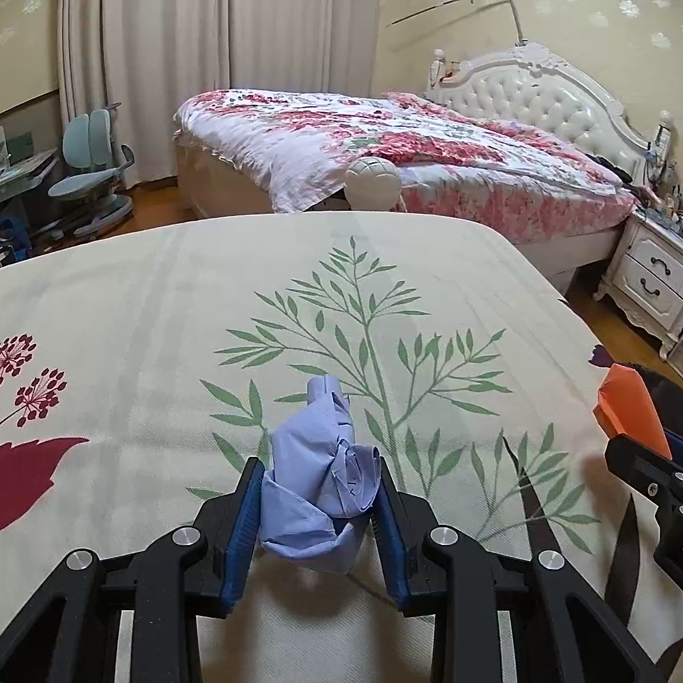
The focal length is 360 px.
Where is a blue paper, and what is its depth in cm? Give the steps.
Location: (320, 486)
Edges: (273, 463), (378, 483)
Span in the image = sqrt((378 - 273)^2 + (483 - 463)^2) = 107 px
True span: about 3.2 cm
Distance = focal length * true span / span in the image = 360 * 3.2 / 107 = 10.8 cm
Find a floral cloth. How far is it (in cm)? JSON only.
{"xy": [516, 178], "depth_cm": 70.0}
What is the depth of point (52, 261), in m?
0.279
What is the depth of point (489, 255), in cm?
29.1
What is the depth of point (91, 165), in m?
1.674
